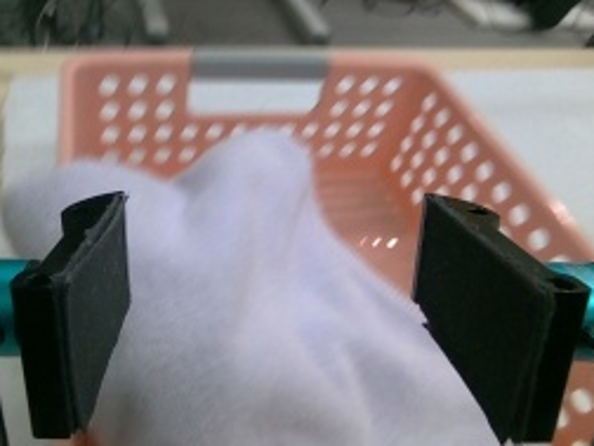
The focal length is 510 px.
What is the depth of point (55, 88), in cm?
38.5
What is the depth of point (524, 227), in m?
0.240
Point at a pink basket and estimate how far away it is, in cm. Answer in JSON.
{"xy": [394, 135], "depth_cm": 32.7}
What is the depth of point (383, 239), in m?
0.310
